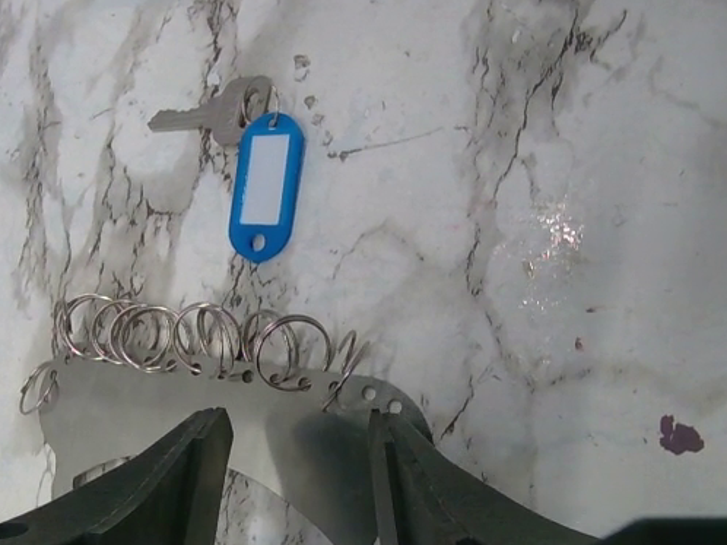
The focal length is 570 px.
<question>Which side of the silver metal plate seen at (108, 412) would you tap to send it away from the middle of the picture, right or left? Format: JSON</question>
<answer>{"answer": "right"}</answer>
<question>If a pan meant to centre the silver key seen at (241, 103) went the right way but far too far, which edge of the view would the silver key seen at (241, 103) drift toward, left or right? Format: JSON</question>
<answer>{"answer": "right"}</answer>
